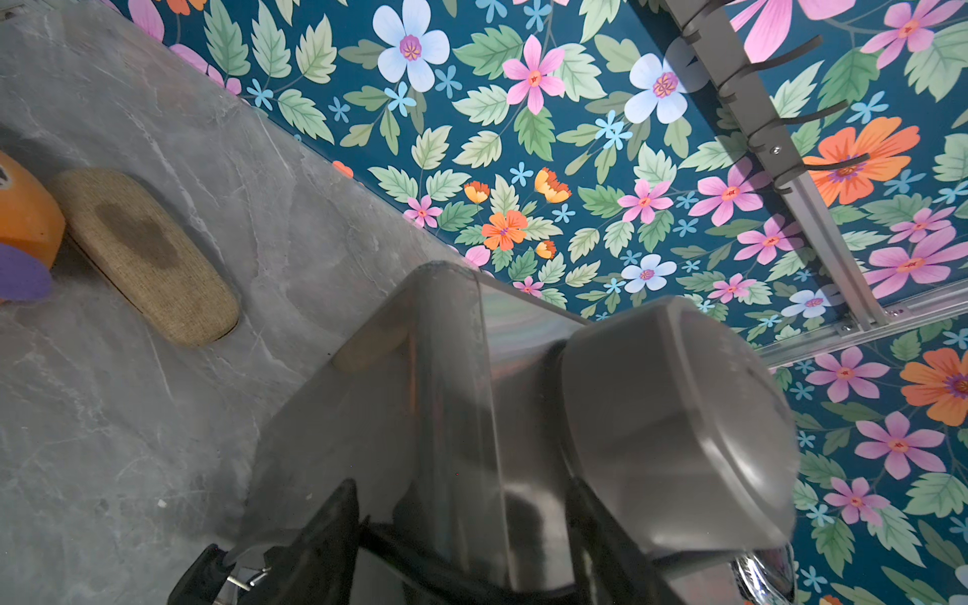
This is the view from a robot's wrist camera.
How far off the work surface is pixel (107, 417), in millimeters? 0mm.
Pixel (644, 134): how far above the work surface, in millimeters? 277mm.
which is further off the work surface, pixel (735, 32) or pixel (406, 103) Pixel (735, 32).
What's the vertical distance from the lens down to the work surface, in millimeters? 343mm.
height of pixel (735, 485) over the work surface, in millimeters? 308mm.
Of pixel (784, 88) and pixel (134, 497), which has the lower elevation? Pixel (134, 497).
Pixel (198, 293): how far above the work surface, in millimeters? 32mm.
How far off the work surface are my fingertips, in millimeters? 258mm.
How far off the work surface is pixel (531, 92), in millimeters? 214mm.
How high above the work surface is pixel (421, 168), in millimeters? 38mm.
